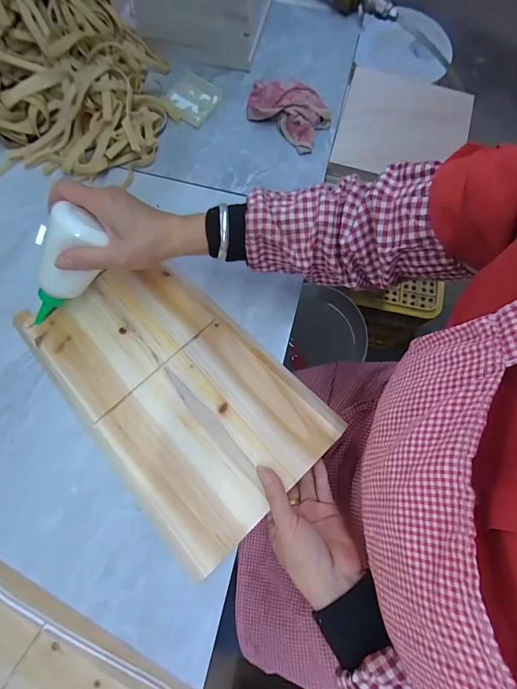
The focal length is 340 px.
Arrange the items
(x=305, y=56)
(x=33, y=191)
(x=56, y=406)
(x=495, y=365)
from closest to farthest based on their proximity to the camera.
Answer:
(x=495, y=365), (x=56, y=406), (x=33, y=191), (x=305, y=56)

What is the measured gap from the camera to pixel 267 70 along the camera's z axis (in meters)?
0.556

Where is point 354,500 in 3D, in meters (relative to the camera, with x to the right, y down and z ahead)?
(0.116, 0.190, 0.418)

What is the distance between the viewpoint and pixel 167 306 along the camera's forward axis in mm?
426

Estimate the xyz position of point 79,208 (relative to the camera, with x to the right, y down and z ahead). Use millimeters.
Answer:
(-177, -135, 340)

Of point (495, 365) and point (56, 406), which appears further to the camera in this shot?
point (56, 406)

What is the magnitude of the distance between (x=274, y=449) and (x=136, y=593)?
207mm

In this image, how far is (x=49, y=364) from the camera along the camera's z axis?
41.3 centimetres

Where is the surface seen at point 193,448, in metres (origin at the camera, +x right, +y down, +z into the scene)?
(-0.073, 0.117, 0.383)

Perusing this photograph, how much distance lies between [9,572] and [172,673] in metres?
0.197

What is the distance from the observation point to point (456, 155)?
0.269 meters

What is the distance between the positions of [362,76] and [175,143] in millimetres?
318

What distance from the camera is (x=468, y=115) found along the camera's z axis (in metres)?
0.521

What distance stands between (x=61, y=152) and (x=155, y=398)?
387 mm

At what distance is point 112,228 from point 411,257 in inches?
11.14

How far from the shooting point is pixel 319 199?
338mm

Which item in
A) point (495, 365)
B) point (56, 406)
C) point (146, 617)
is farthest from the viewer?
point (56, 406)

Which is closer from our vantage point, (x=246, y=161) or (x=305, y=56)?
(x=246, y=161)

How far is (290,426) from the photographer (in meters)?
0.391

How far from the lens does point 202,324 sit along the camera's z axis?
1.387ft

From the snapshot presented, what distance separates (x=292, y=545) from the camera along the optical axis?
32.0cm

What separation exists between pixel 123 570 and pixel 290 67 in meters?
0.754

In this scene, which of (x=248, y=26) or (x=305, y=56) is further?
(x=305, y=56)
